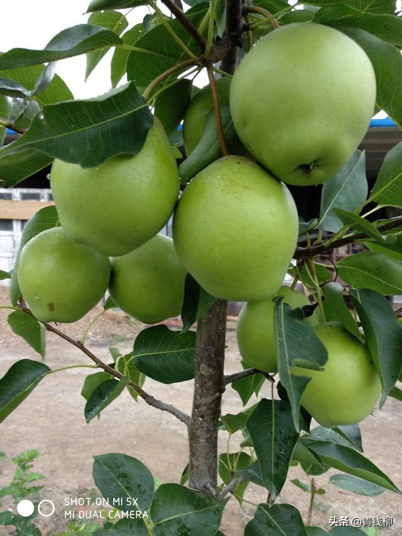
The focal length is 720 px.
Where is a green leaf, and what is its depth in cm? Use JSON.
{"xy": [296, 352], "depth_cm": 40.2}
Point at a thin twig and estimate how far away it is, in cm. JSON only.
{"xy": [117, 374], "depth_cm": 61.0}
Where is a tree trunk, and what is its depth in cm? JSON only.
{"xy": [208, 398], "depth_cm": 54.1}
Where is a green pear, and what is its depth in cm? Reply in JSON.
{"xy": [303, 101], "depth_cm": 39.1}
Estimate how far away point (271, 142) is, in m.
0.41
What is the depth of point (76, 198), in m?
0.40
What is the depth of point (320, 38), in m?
0.40
